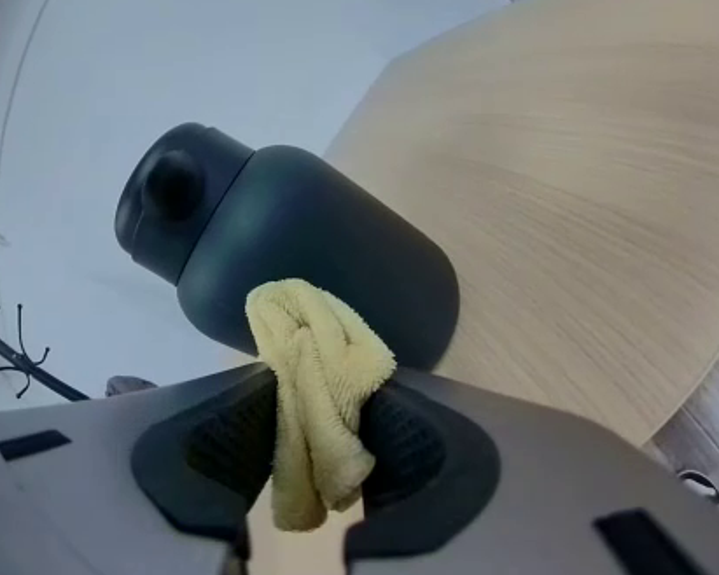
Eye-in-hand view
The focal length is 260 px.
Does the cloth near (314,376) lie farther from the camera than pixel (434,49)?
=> No.
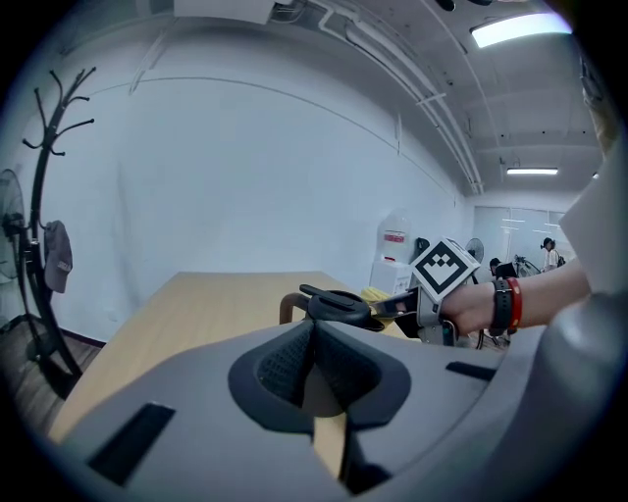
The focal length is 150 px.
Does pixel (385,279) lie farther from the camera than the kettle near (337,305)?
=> Yes.
